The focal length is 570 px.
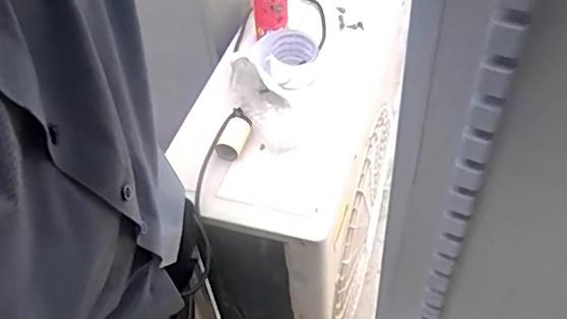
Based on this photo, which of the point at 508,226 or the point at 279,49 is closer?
the point at 508,226

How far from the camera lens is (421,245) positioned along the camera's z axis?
0.526 m

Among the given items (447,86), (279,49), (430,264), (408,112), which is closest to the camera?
(447,86)

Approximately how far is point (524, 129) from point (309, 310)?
54.1 centimetres

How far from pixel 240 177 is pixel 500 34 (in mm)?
617

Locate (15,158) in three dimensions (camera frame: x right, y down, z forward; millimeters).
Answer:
(-120, 0, 256)

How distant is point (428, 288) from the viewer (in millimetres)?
567

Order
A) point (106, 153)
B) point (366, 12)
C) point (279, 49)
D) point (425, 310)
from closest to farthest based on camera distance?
1. point (106, 153)
2. point (425, 310)
3. point (279, 49)
4. point (366, 12)

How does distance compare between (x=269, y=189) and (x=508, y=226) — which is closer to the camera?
(x=508, y=226)

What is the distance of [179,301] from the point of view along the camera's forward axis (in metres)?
0.562

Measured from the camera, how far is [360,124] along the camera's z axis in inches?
39.98

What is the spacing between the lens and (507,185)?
2.036ft

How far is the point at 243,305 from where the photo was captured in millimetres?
1106

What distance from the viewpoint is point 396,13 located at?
1.243m

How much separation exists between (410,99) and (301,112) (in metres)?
0.577

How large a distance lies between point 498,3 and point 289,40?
2.477 ft

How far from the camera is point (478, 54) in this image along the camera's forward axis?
34.8 centimetres

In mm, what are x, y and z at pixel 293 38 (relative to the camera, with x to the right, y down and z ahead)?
(18, -224, 1050)

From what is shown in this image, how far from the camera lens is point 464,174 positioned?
423mm

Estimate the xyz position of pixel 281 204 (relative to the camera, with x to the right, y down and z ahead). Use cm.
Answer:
(-0.2, 6.8, 86.4)

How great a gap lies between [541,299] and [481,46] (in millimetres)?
402

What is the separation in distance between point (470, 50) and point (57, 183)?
258mm

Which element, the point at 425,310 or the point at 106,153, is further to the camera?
the point at 425,310
